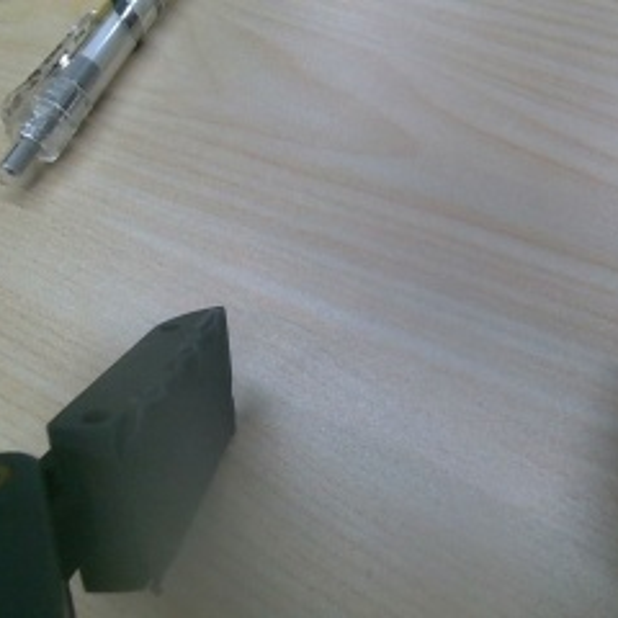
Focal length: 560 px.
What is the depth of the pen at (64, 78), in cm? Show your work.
True span ≈ 1.5 cm
Edge pixels: (42, 62), (94, 100)
Span in the image = sqrt((94 - 42)^2 + (100 - 62)^2) = 64 px
Depth = focal length * true span / span in the image = 560 * 1.5 / 64 = 13.1 cm
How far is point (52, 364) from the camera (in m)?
0.11
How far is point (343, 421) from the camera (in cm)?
10.3
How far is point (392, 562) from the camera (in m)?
0.09
